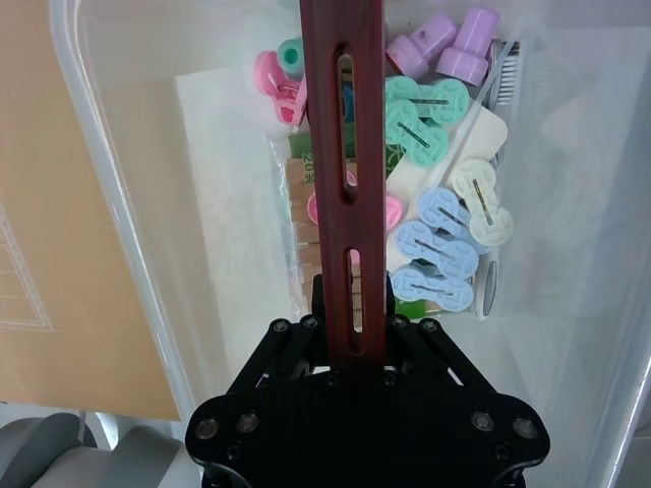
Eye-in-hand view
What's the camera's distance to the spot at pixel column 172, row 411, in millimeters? Roughly 498mm.
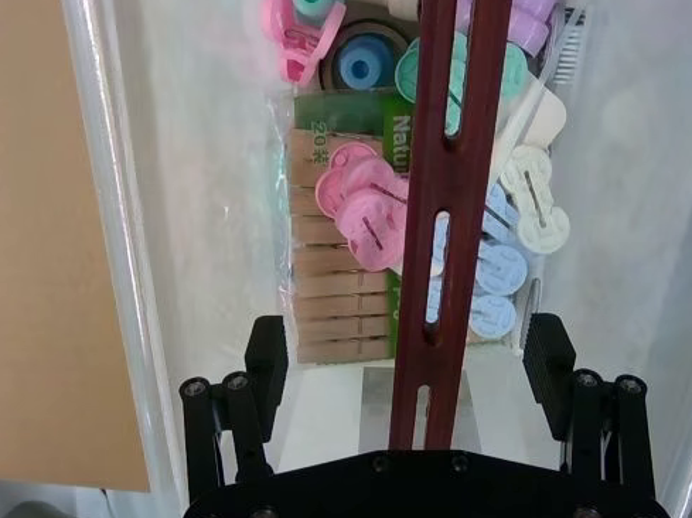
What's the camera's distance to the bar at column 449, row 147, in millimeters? Roughly 130mm.
